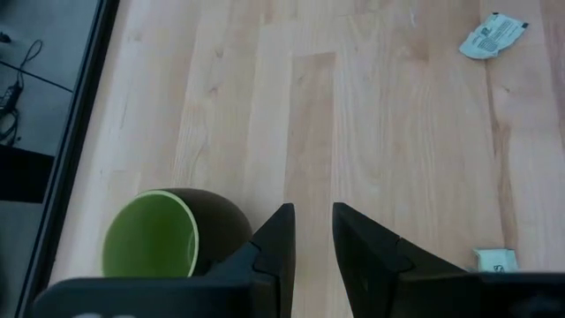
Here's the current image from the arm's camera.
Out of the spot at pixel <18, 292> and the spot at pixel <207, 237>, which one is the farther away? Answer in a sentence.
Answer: Looking at the spot at pixel <18, 292> and the spot at pixel <207, 237>, the one further back is the spot at pixel <18, 292>.
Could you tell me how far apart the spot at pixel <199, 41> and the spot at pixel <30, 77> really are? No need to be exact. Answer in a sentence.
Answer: The straight-line distance between the spot at pixel <199, 41> and the spot at pixel <30, 77> is 229 centimetres.
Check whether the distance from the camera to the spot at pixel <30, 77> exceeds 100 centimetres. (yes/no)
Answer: yes
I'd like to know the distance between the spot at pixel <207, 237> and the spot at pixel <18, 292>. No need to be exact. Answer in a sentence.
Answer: A string stretched from the spot at pixel <207, 237> to the spot at pixel <18, 292> would measure 31 centimetres.
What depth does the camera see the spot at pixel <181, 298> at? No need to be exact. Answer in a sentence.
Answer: The spot at pixel <181, 298> has a depth from the camera of 4 centimetres.
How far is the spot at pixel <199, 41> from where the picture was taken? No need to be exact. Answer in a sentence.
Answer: Along the camera's viewing axis, the spot at pixel <199, 41> is 38 centimetres out.
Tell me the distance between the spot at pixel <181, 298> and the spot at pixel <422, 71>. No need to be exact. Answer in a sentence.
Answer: Measured in 3D, the distance from the spot at pixel <181, 298> to the spot at pixel <422, 71> is 30 centimetres.
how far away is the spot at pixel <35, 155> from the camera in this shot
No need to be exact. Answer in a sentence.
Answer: The distance between the lens and the spot at pixel <35, 155> is 134 centimetres.
